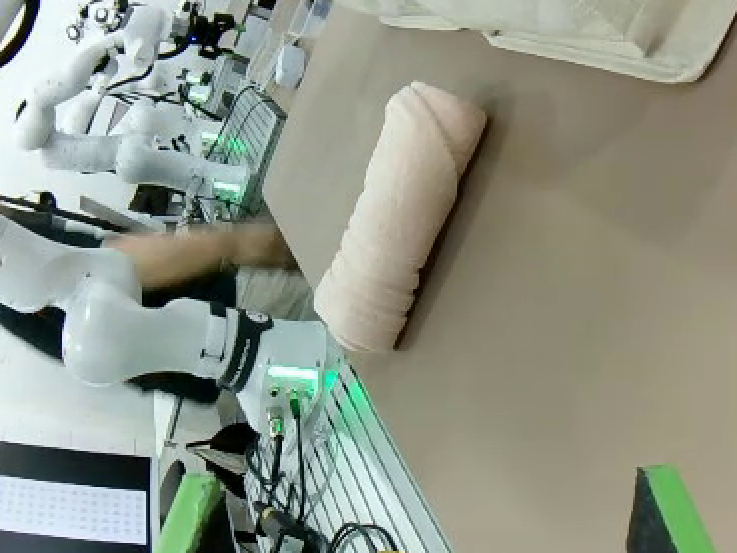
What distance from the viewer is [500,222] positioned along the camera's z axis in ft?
1.65

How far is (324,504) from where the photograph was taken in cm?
99.3

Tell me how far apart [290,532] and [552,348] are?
71.4 cm

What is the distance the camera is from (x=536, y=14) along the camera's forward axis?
378 mm

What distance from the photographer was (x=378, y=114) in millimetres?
794

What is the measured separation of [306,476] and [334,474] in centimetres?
9.8

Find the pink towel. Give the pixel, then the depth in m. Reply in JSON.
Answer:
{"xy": [404, 218], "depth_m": 0.534}

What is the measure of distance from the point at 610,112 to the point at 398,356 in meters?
0.27

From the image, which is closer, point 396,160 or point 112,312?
point 396,160

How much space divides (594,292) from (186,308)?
2.547ft

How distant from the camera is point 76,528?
48.21 inches

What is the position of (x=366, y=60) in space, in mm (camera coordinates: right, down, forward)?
(-6, -273, 890)

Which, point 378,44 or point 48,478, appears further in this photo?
point 48,478

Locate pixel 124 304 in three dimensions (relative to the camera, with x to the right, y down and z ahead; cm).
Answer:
(-34.6, 3.8, 98.7)

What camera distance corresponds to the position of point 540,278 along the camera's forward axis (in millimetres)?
441

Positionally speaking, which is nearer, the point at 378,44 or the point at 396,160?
the point at 396,160

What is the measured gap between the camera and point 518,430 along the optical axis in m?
0.42

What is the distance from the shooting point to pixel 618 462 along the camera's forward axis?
33.6 centimetres
